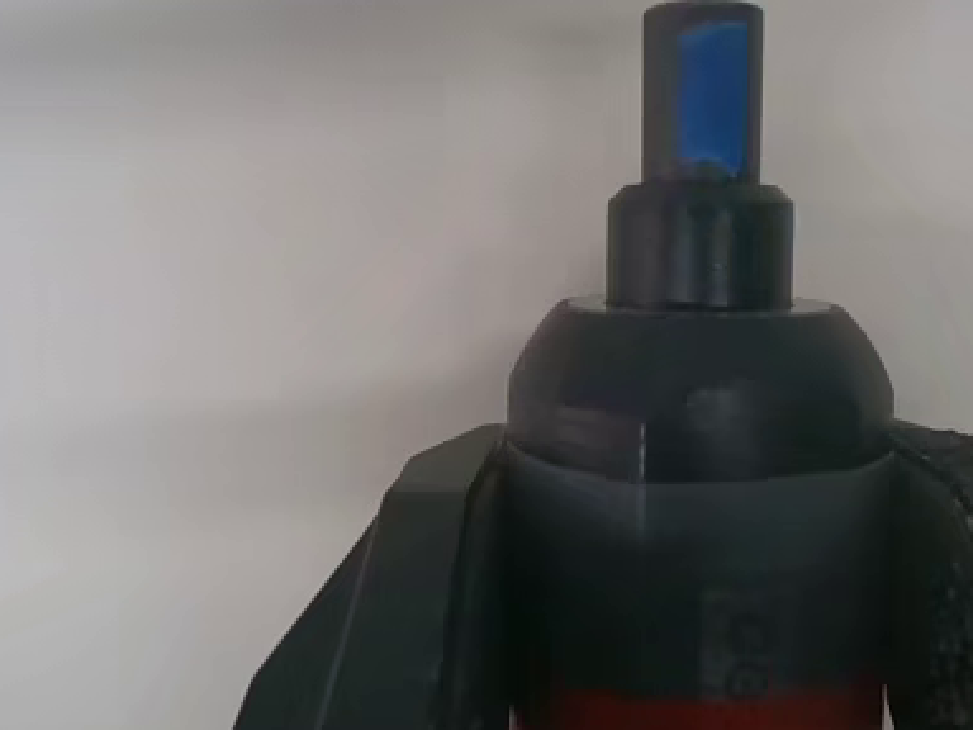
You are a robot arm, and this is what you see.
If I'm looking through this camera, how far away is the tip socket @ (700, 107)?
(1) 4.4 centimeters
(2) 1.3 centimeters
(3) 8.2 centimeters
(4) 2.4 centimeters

(3)

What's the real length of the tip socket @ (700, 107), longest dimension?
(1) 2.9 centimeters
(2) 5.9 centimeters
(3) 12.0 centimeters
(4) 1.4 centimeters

(4)

